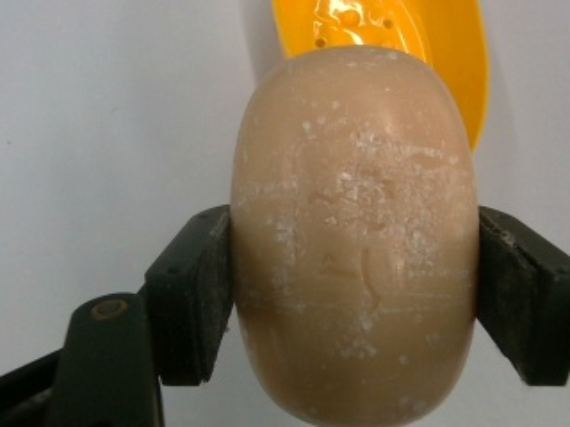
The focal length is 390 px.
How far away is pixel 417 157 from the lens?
72 millimetres

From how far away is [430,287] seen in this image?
0.239 feet

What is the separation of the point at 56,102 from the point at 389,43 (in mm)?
164

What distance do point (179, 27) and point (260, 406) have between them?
189 millimetres

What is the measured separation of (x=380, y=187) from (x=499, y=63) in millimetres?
160

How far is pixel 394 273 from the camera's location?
71 millimetres

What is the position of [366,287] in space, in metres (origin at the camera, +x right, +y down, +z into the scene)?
(0.015, 0.014, 0.071)

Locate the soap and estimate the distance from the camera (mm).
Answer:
(355, 241), 71 mm

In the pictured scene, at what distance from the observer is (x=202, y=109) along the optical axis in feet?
0.636

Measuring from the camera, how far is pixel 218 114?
19.3 cm

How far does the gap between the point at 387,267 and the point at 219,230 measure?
3.6cm

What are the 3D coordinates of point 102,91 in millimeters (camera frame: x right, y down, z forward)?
(-89, -60, 198)

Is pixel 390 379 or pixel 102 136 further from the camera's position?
pixel 102 136

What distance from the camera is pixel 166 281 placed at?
0.067 m

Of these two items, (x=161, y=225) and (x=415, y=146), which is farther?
(x=161, y=225)

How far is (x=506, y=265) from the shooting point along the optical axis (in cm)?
7.3

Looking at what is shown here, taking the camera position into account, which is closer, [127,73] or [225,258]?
[225,258]

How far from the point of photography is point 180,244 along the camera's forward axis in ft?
0.255
